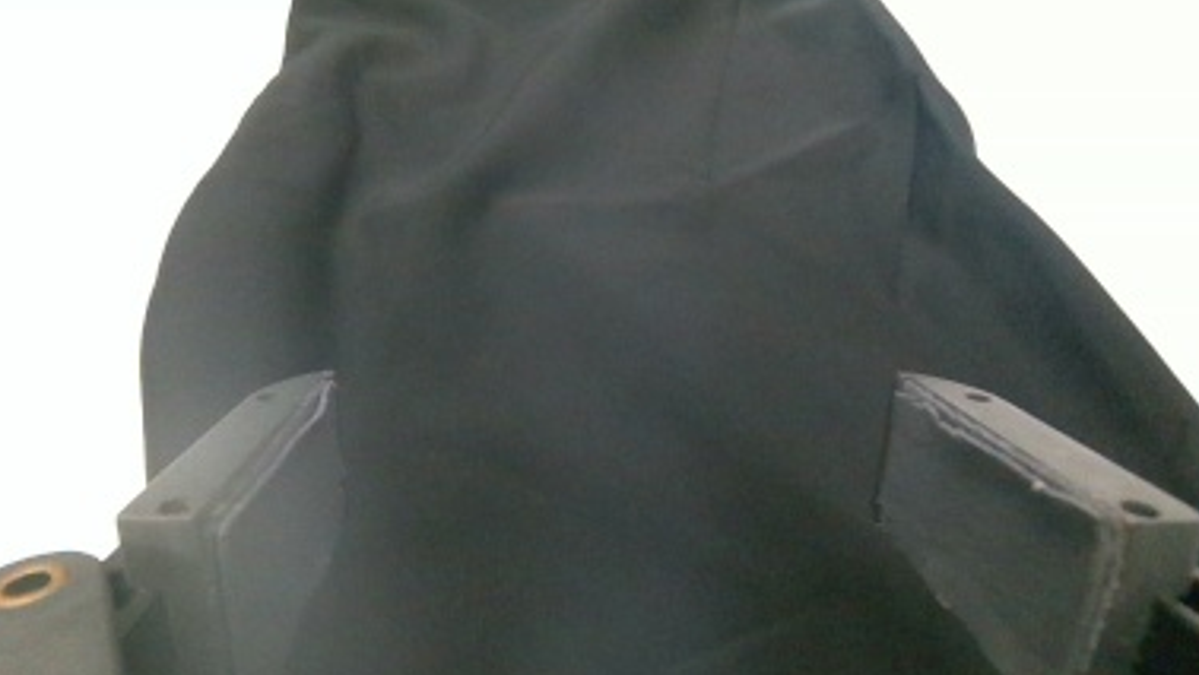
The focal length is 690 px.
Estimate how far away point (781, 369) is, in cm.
16.2
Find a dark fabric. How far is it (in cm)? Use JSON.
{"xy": [616, 213], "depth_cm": 18.4}
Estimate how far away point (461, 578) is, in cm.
15.1
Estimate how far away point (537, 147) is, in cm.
20.1
